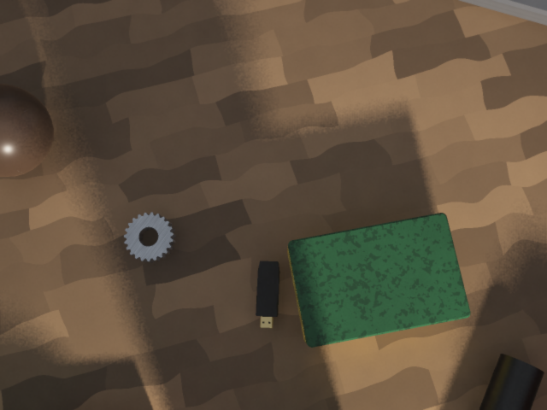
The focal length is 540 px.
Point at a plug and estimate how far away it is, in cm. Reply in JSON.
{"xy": [267, 293], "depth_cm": 33.2}
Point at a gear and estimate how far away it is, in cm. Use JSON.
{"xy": [141, 229], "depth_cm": 33.8}
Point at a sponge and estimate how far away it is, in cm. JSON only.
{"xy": [377, 279], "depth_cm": 30.8}
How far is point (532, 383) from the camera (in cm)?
30.6
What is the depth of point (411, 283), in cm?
30.8
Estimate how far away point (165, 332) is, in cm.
33.7
